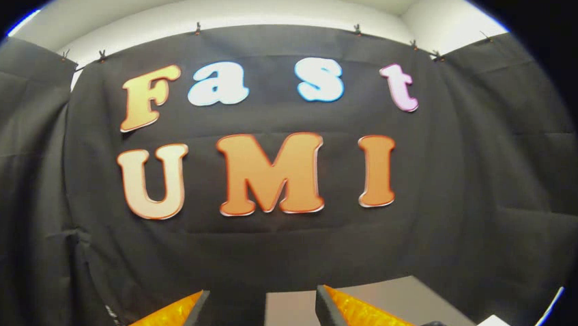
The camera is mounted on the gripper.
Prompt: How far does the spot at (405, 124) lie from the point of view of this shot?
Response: 89.5 centimetres

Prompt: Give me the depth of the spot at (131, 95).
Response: 83.5 centimetres

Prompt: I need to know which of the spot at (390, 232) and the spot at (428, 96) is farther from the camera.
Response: The spot at (428, 96)

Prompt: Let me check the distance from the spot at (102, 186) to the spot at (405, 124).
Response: 138.0 centimetres

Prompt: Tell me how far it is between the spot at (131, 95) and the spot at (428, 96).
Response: 144.5 centimetres

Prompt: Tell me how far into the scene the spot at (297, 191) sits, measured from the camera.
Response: 79.4 centimetres

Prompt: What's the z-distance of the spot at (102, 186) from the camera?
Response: 73.7 centimetres

